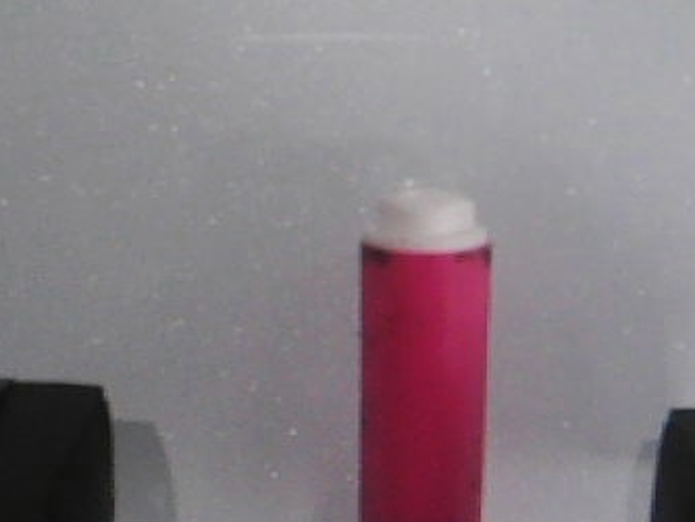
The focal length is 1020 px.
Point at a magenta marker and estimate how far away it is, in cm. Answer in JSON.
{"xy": [427, 248], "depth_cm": 12.7}
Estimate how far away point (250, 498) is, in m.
0.141
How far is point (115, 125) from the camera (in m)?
0.135
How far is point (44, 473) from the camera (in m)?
0.092
